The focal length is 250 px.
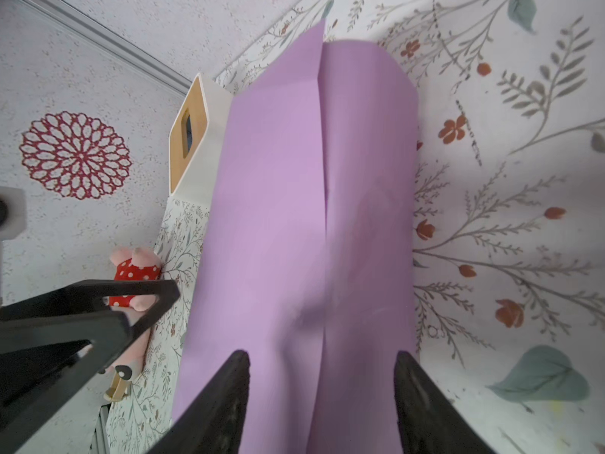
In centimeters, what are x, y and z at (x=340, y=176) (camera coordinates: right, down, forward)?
(1.8, -2.2, 11.4)

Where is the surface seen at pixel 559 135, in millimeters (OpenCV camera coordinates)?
(123, -41, 111)

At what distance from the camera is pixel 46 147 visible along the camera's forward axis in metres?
0.541

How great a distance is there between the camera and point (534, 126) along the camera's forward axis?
120 mm

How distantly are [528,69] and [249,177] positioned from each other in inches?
6.42

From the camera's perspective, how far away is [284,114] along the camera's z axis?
0.446ft

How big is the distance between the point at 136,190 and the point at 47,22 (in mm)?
330

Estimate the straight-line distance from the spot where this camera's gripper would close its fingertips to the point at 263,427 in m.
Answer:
0.042

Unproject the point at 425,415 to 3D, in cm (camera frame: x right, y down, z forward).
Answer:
(3.3, 4.7, 6.7)

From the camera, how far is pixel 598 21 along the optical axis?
4.28 inches

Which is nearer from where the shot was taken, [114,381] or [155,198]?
[114,381]

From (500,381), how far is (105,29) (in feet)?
2.696

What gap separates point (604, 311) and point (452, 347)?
60mm

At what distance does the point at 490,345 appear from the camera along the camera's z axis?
116mm

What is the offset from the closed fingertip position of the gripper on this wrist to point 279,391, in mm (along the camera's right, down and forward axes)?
(-17, 16, 14)

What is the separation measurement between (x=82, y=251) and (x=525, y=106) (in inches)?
29.84

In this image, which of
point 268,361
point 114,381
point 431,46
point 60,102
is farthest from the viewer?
point 60,102

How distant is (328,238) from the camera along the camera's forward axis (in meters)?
0.110

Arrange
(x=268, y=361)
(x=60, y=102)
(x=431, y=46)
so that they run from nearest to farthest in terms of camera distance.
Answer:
1. (x=268, y=361)
2. (x=431, y=46)
3. (x=60, y=102)

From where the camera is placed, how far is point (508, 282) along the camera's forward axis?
0.115 meters

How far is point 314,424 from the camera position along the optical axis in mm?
97

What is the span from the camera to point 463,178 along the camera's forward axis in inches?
5.51

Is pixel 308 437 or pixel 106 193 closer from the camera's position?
pixel 308 437

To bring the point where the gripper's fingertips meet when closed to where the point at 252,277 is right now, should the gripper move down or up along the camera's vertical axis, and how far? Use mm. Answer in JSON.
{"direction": "up", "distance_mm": 25}

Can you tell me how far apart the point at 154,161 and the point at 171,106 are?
0.469ft

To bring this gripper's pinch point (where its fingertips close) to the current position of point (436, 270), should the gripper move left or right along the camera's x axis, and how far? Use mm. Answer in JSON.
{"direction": "right", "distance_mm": 70}

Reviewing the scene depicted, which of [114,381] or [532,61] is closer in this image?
[532,61]
